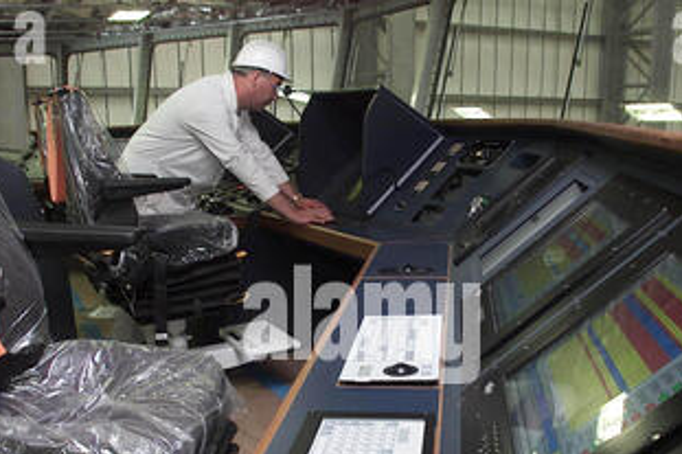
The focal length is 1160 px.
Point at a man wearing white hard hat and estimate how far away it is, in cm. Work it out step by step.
Position in the image: (220, 139)
Edges: (128, 172), (288, 80)
Size in pixels = sqrt((288 - 128)**2 + (172 - 80)**2) = 185 px
Physical size ~ 66.2 cm
Depth = focal length * physical size / size in pixels = 1160 * 66.2 / 185 = 415.1 cm
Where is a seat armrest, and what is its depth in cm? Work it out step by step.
Position in the image: (75, 237)
Edges: (23, 235), (139, 237)
Size in pixels = sqrt((139 - 23)**2 + (237 - 235)**2) = 116 px
Physical size ~ 23.6 cm
Depth = focal length * physical size / size in pixels = 1160 * 23.6 / 116 = 236.0 cm
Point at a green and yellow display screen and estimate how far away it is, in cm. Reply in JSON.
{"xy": [621, 367], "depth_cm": 170.1}
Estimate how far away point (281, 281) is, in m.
4.925
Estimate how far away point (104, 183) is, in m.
3.628
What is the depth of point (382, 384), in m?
2.020
